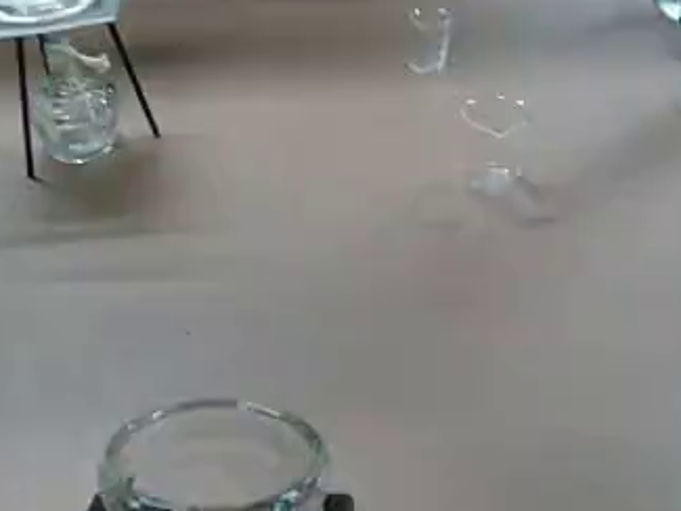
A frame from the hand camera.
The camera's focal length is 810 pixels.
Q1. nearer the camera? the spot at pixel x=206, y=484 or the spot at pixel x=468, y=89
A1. the spot at pixel x=206, y=484

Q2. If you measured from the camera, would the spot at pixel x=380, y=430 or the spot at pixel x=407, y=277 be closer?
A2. the spot at pixel x=380, y=430

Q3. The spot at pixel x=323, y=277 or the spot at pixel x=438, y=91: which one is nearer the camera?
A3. the spot at pixel x=323, y=277

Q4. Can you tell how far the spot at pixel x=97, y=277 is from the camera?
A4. 54.7 cm

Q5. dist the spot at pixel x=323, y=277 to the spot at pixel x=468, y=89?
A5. 28.1 cm

